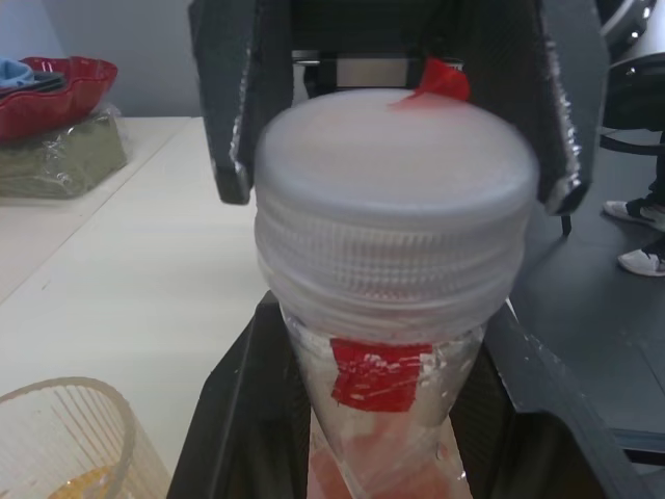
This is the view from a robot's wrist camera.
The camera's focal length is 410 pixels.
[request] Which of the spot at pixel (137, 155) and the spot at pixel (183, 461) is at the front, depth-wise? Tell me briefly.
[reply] Closer: the spot at pixel (183, 461)
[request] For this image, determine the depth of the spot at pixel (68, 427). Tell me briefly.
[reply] The depth is 0.153 m.
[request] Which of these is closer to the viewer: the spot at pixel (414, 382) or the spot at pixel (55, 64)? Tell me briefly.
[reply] Closer: the spot at pixel (414, 382)
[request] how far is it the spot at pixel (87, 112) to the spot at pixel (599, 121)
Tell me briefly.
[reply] Roughly 0.536 m in a straight line.
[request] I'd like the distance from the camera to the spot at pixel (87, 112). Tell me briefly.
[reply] That's 0.465 m.
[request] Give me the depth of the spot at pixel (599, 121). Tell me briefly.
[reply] Maybe 0.055 m.
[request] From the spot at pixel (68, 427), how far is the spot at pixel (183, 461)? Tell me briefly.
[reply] Close to 0.133 m.
